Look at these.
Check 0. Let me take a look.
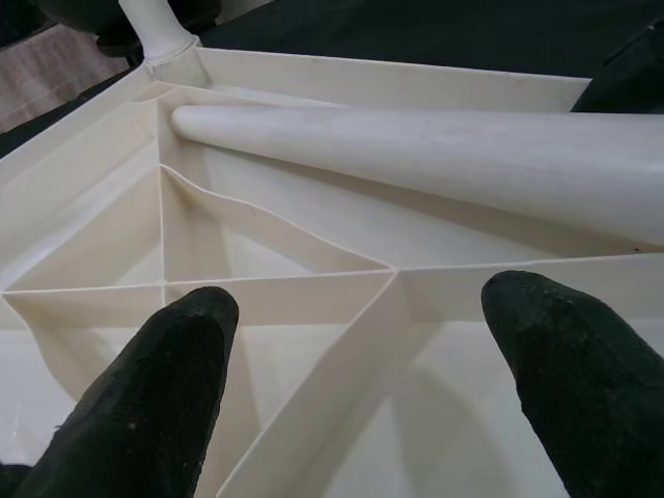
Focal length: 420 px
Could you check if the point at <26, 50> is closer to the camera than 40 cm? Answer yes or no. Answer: No.
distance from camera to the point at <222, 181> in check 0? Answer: I'd say 27.2 cm.
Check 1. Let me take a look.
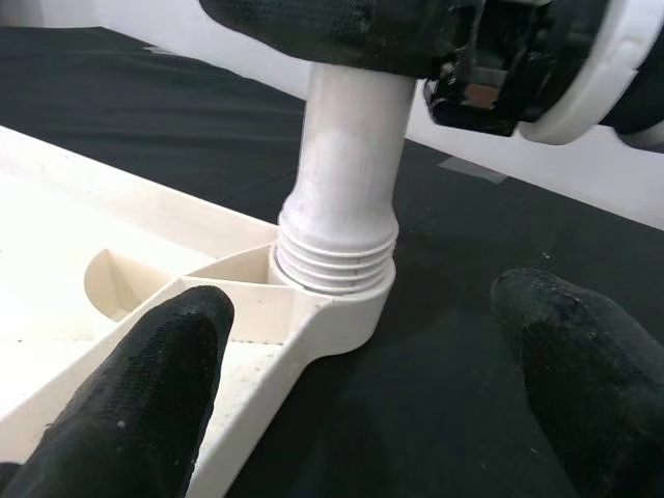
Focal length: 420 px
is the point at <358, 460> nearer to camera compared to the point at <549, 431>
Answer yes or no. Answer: No.
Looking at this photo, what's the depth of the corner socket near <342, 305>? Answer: Estimated at 19.5 cm.
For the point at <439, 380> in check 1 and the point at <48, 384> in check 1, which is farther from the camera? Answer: The point at <439, 380> in check 1 sits farther back.
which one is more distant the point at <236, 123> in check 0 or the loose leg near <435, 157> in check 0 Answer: The more distant is the point at <236, 123> in check 0.
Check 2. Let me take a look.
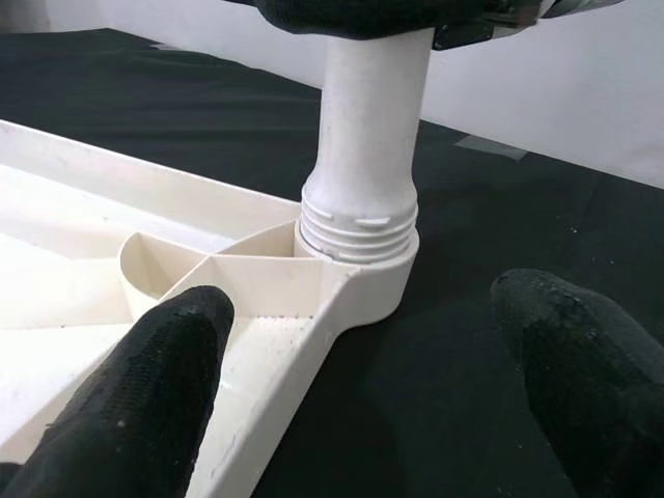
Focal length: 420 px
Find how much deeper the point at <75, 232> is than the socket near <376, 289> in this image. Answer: 5.5 cm behind.
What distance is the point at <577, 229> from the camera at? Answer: Around 34.7 cm.
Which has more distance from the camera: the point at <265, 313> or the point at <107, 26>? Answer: The point at <107, 26> is the more distant one.
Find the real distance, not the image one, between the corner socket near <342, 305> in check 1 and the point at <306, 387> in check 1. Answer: I get 4.7 cm.
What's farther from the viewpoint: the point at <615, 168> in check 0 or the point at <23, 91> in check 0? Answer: My answer is the point at <23, 91> in check 0.
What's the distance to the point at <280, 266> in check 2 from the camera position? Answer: The depth is 21.3 cm.
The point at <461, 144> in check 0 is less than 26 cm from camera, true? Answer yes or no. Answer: Yes.
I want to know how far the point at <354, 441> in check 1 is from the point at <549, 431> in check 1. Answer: Roughly 12.7 cm.
